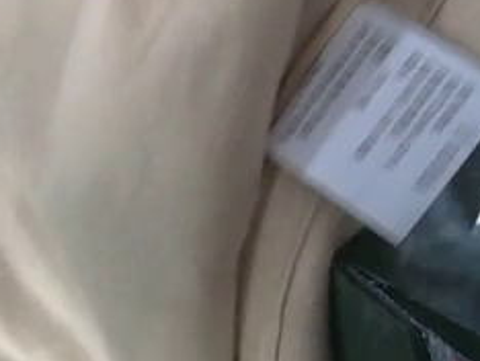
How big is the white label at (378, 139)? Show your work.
Real span ≈ 3.2 cm
Opposite edges: (336, 203), (446, 40)
Span in the image = √((446 - 336)² + (203 - 40)²) = 197 px
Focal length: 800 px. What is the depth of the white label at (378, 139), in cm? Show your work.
Depth = focal length × real span / span in the image = 800 × 3.2 / 197 = 13.0 cm
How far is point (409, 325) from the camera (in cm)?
10.8
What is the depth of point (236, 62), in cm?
12.6
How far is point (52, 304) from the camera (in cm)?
17.5
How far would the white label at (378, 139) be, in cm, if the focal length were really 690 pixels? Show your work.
Depth = focal length × real span / span in the image = 690 × 3.2 / 197 = 11.2 cm
